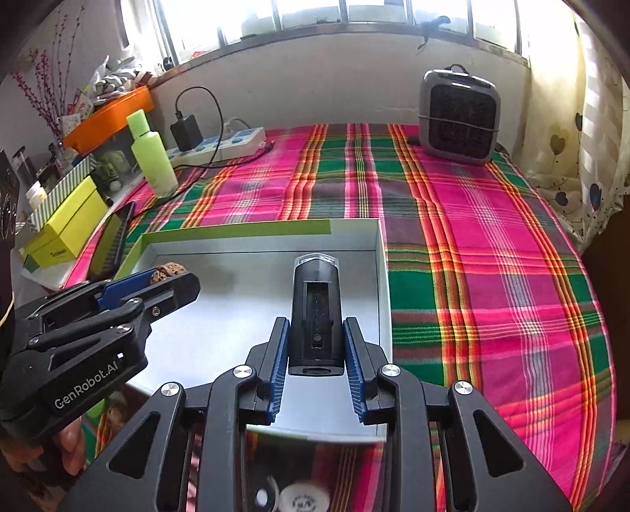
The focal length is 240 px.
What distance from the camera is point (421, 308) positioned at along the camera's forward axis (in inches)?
6.29

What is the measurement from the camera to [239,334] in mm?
167

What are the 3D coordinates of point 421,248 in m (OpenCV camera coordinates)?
(0.093, -0.014, 0.193)

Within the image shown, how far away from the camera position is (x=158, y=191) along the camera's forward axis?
0.32m

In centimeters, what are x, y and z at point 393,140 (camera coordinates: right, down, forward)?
(12.9, -19.8, 33.8)

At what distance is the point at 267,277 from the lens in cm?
19.5

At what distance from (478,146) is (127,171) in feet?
2.34

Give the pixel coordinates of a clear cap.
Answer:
(317, 256)

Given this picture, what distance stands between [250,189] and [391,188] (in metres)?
0.17

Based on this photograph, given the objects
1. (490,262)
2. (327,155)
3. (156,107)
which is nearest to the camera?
(490,262)

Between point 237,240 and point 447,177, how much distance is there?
25.9cm

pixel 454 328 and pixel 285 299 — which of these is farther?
pixel 285 299

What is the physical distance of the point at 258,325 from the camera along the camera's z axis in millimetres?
169

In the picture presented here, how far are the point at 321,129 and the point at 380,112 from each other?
0.16 meters

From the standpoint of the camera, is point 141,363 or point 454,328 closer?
point 141,363

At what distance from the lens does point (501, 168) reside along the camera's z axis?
269mm

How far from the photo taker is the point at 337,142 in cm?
35.2

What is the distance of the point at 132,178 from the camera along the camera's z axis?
450 millimetres
